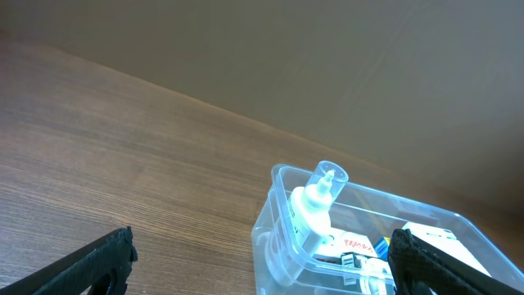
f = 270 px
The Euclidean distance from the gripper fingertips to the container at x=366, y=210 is 0.311 meters.
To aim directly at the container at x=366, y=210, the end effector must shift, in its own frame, down.
